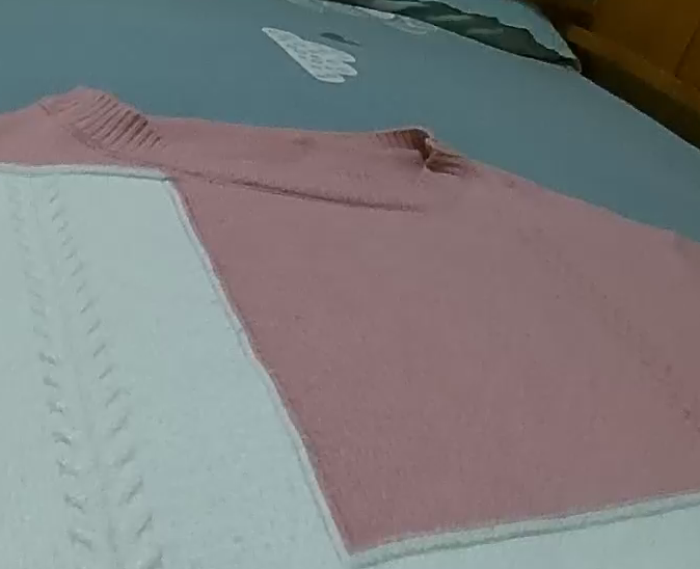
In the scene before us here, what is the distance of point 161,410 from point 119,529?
0.137 ft

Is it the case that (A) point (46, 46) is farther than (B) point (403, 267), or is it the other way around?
(A) point (46, 46)

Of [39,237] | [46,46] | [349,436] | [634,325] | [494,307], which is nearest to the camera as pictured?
[349,436]

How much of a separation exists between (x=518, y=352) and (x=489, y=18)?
0.793 metres

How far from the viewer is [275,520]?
17.3 cm

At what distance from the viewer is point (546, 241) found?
39.3cm

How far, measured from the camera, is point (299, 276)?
27.3 centimetres

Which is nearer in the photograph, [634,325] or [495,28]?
[634,325]

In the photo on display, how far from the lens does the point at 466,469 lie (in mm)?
209

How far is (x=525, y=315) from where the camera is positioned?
11.92 inches

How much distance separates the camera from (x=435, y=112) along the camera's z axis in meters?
0.551

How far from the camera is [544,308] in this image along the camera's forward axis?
0.315 metres

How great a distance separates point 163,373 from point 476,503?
91mm

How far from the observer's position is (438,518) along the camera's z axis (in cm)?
18.8

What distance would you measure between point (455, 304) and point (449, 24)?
74.1 cm

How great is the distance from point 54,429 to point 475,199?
0.911 feet

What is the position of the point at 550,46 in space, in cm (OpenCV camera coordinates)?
(26.3, -33.4, 100.3)

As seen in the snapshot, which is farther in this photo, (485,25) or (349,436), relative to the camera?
(485,25)

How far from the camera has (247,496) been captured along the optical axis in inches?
6.94

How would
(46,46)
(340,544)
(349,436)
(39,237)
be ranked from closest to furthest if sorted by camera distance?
1. (340,544)
2. (349,436)
3. (39,237)
4. (46,46)

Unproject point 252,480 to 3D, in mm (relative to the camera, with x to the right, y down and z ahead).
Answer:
(-24, 46, 182)

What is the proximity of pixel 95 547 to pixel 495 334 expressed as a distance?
173 millimetres

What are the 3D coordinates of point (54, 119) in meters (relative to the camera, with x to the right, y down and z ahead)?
(-0.130, -0.077, 0.322)
